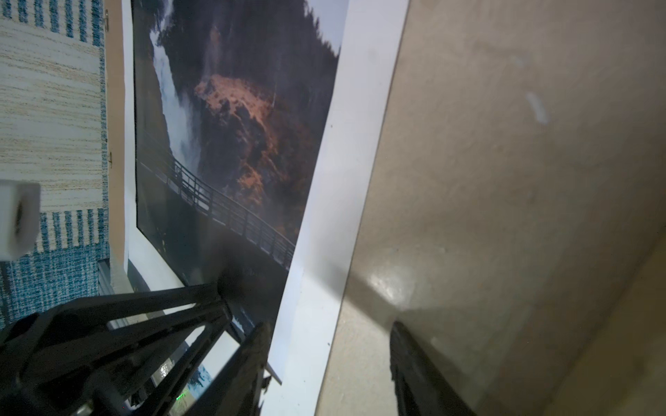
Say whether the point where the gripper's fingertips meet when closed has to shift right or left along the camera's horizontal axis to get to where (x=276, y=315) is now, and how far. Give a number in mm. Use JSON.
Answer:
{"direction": "left", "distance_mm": 31}

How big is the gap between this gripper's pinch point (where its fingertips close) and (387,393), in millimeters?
40

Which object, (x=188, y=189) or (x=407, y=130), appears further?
(x=188, y=189)

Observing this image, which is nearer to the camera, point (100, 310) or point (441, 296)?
point (441, 296)

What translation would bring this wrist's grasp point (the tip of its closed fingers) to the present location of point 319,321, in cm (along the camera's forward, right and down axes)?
(2.7, -0.4, 0.6)

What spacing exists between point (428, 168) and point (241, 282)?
5.30 inches

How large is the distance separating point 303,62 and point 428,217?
0.276 feet

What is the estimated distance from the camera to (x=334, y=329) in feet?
0.385

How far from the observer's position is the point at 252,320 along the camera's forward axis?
15.5cm

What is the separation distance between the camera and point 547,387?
0.071 meters

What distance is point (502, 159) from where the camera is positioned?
0.236ft

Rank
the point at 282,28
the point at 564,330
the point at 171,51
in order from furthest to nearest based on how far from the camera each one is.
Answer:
the point at 171,51 → the point at 282,28 → the point at 564,330

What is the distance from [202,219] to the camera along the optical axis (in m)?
0.180

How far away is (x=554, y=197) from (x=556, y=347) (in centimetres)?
4.2

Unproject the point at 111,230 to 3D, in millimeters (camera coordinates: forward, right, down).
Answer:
(361, -338, 36)

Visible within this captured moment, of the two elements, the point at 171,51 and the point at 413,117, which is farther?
the point at 171,51

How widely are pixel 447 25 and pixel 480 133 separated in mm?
35

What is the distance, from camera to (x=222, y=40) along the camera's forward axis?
0.462ft

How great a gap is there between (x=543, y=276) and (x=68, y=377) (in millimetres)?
182

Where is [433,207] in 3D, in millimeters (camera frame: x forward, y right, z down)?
(85, 38, 1)

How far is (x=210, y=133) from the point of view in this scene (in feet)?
0.523

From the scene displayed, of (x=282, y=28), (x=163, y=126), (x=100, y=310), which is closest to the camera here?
(x=282, y=28)

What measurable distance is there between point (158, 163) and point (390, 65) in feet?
0.743

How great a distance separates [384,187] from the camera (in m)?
0.095

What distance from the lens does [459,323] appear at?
3.31 inches

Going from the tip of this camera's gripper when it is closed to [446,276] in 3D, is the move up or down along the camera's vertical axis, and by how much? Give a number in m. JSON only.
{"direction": "up", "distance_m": 0.026}

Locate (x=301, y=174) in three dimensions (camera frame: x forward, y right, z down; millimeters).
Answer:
(117, -14, -14)
